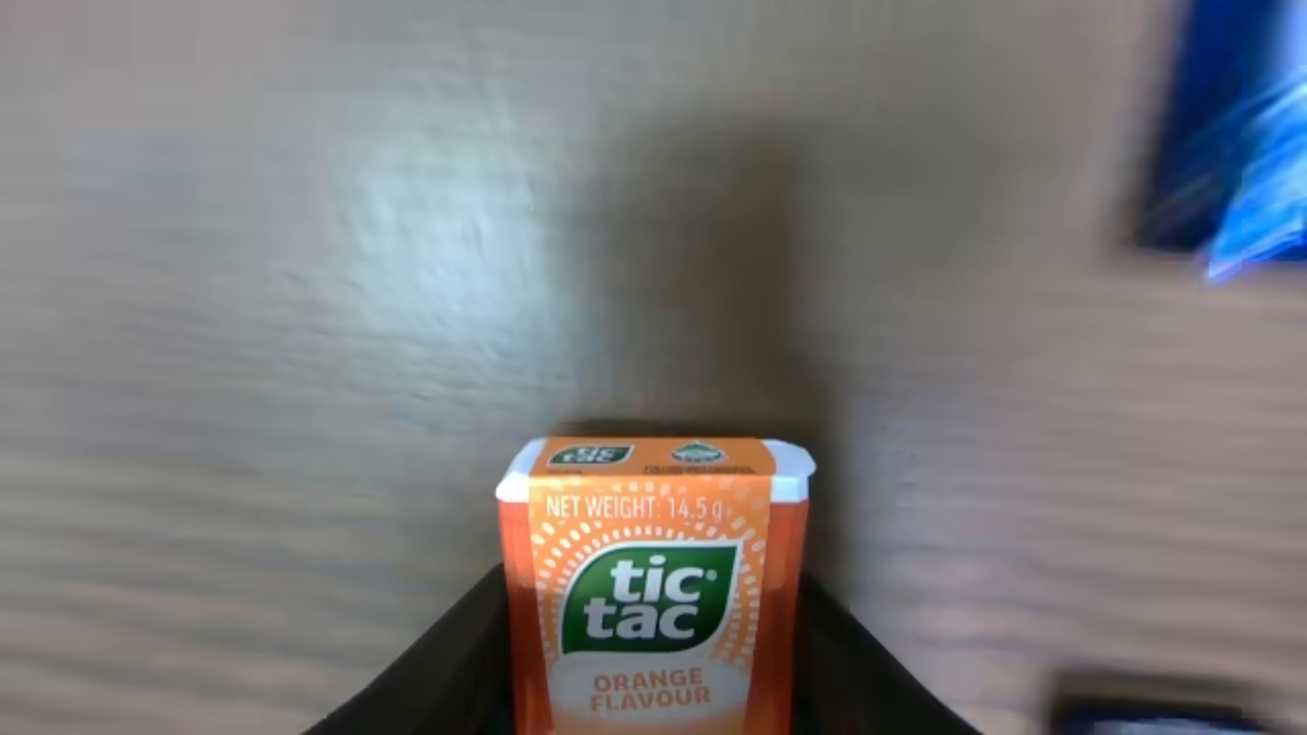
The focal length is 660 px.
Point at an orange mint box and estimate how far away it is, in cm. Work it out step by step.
Position in the image: (650, 523)
Edges: (509, 585), (797, 585)
Apparent span = 797 − 509 = 288 px
True span ≈ 3.5 cm
Distance = focal length × true span ÷ apparent span = 660 × 3.5 ÷ 288 = 8.0 cm
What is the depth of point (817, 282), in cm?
10.9
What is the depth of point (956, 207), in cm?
10.7
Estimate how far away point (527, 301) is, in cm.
10.9
